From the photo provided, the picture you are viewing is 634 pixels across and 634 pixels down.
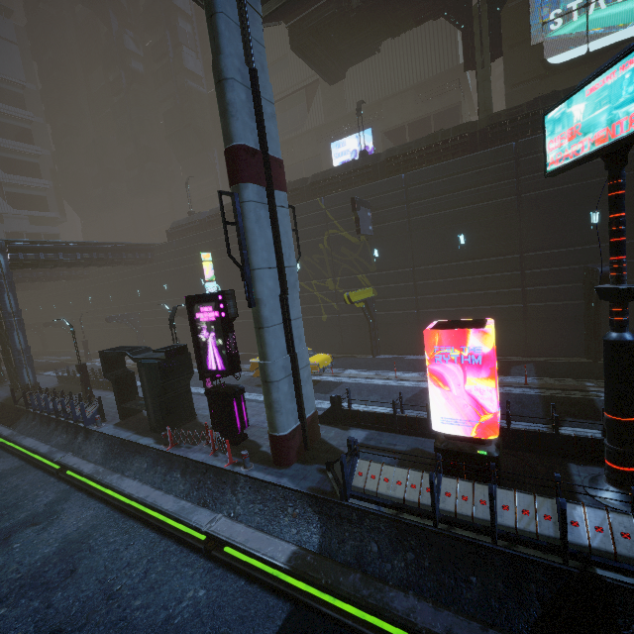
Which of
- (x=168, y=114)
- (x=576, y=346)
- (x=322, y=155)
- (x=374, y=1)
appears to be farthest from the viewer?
(x=168, y=114)

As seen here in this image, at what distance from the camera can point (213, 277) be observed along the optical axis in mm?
30000

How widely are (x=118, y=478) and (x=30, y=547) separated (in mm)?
2743

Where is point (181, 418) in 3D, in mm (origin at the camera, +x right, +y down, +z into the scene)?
(-6412, 4815, 15031)

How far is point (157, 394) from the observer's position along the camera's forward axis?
551 inches

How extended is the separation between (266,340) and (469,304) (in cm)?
1452

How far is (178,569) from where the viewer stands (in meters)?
8.46

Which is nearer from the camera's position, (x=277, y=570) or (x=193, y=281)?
(x=277, y=570)

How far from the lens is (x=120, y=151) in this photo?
5900cm

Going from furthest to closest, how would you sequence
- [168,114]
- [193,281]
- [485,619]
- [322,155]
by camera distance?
[168,114] → [322,155] → [193,281] → [485,619]

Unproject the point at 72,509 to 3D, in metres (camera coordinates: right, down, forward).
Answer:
(-8.93, 7.05, 11.59)

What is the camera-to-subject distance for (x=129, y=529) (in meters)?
10.2

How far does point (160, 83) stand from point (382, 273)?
47822mm

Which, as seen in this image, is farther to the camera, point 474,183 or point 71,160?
point 71,160

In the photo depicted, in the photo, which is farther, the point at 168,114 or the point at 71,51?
the point at 71,51

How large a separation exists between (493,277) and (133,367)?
3124 centimetres

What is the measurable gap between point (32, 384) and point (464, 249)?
1333 inches

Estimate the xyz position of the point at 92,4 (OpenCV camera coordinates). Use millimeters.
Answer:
(-35346, -49235, 49938)

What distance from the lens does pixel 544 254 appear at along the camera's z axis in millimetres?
17125

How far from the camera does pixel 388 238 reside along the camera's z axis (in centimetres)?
2152

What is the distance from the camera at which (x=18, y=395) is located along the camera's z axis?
25.1 meters

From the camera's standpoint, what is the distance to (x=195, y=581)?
8.02 meters

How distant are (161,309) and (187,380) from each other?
23.9 metres
